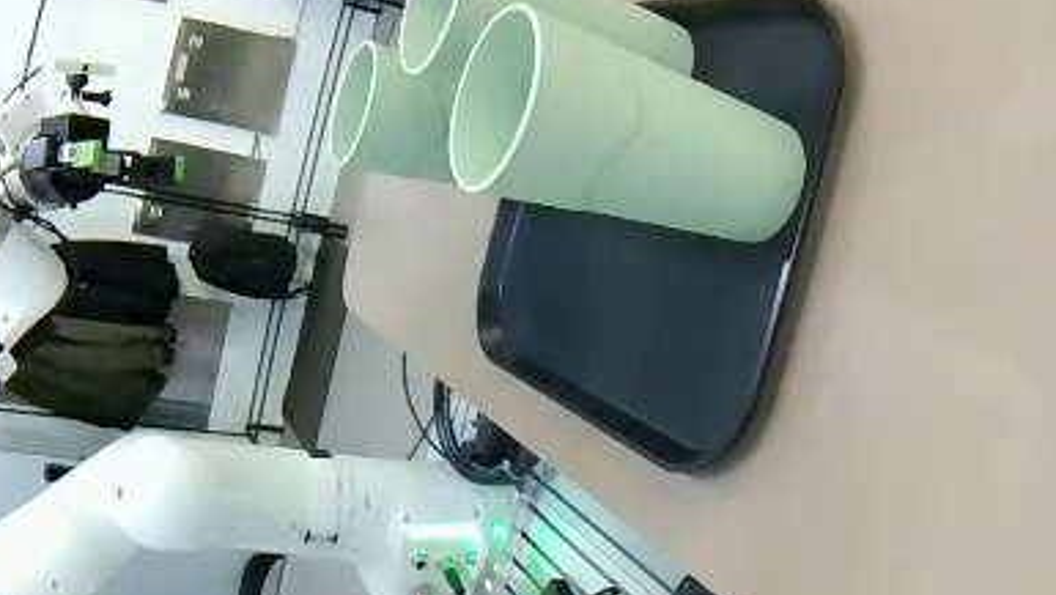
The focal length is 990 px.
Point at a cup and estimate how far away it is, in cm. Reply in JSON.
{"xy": [569, 122], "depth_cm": 39.8}
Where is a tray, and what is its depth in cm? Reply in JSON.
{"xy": [648, 327], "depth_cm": 57.6}
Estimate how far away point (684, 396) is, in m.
0.535
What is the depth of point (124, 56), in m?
3.874
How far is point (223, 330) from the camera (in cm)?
440.1
